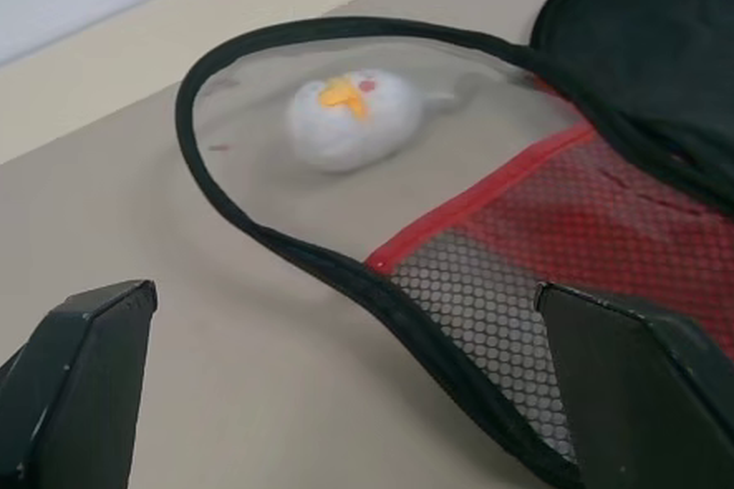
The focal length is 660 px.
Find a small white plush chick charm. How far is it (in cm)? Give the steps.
Location: (348, 120)
Edge pixels: (291, 136), (424, 103)
Size in the image = √((424 - 291)² + (136 - 103)²) = 137 px
Physical size ≈ 6.7 cm
Depth = focal length × physical size / size in the image = 660 × 6.7 / 137 = 32.3 cm
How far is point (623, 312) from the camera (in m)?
0.079
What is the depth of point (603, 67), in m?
0.312
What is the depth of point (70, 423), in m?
0.066
